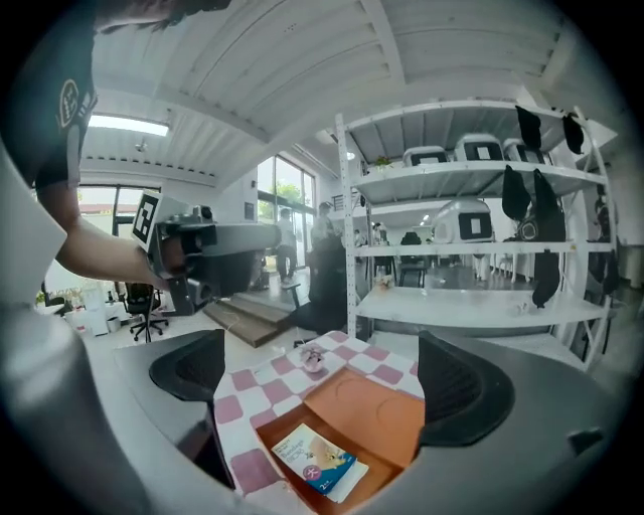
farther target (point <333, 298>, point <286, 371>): point <333, 298>
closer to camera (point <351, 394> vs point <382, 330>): point <351, 394>
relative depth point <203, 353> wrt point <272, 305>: -7.4 feet
